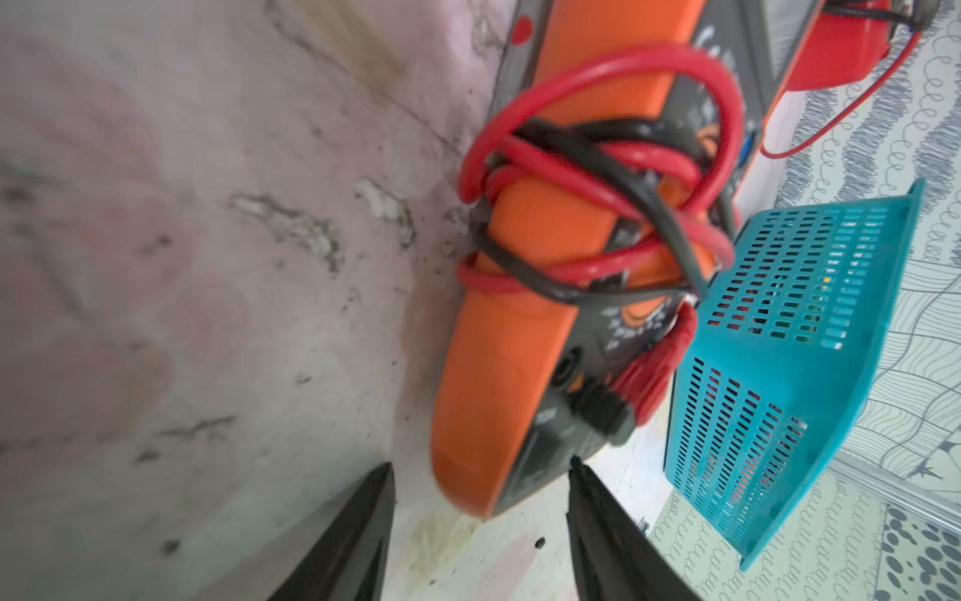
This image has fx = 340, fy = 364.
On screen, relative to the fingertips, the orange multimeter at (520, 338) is higher.
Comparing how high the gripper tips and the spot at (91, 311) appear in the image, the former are lower.
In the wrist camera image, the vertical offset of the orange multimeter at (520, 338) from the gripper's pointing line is 4.7 cm up.
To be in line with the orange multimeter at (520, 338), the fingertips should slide 0.9 cm to the right.
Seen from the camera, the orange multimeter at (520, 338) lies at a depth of 7.4 cm.
